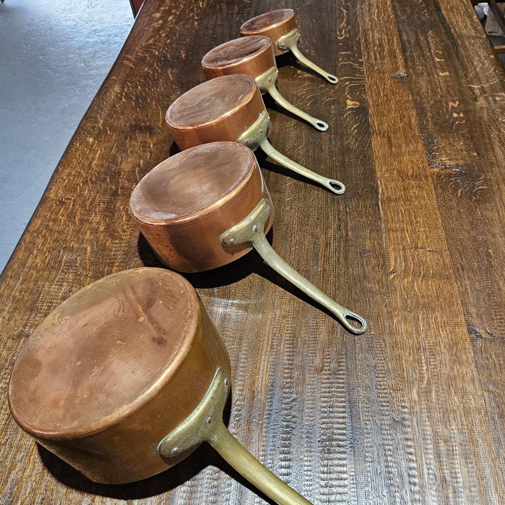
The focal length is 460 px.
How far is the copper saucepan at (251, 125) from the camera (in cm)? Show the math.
Edges: (172, 135), (345, 185)
Actual span ≈ 35.9 cm
Span in pixels = √((345 − 172)² + (185 − 135)²) = 180 px
Depth = focal length × actual span / span in pixels = 460 × 35.9 / 180 = 91.7 cm
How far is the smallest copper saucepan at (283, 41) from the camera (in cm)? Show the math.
Edges: (244, 23), (338, 79)
Actual span ≈ 30.7 cm
Span in pixels = √((338 − 244)² + (79 − 23)²) = 109 px
Depth = focal length × actual span / span in pixels = 460 × 30.7 / 109 = 129.6 cm
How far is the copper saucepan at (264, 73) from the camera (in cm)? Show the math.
Edges: (203, 68), (328, 126)
Actual span ≈ 33.2 cm
Span in pixels = √((328 − 203)² + (126 − 68)²) = 138 px
Depth = focal length × actual span / span in pixels = 460 × 33.2 / 138 = 110.7 cm
